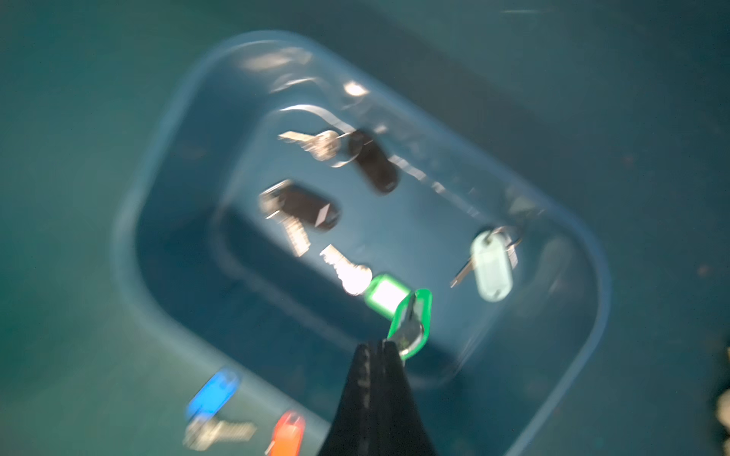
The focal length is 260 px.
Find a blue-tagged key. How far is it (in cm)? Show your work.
Position in the image: (214, 395)
Endpoints: (202, 387), (222, 406)
Apparent span = √((222 - 202)² + (406 - 387)²) = 28 px
True span ≈ 2.3 cm
Distance = focal length × true span / apparent span = 260 × 2.3 / 28 = 21.4 cm
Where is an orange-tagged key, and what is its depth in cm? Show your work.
Position in the image: (287, 437)
Endpoints: (273, 431), (302, 440)
Apparent span = √((302 - 273)² + (440 - 431)²) = 30 px
True span ≈ 2.6 cm
Distance = focal length × true span / apparent span = 260 × 2.6 / 30 = 22.5 cm
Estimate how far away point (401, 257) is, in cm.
20.0
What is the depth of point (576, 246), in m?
0.15
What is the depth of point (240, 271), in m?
0.20
